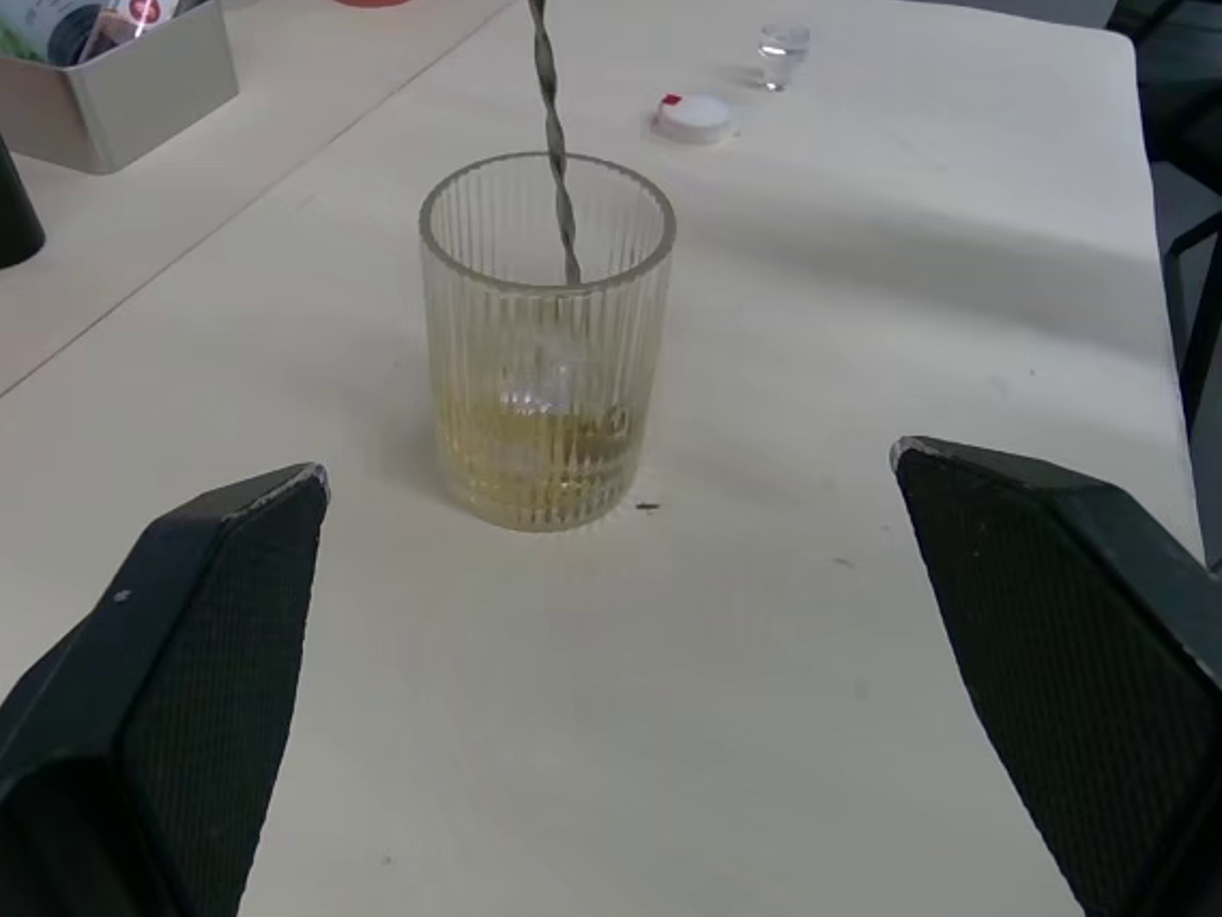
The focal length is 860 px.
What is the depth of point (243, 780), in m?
0.07
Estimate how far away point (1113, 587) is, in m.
0.07
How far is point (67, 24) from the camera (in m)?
0.44
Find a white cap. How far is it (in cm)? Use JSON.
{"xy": [690, 117], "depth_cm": 45.1}
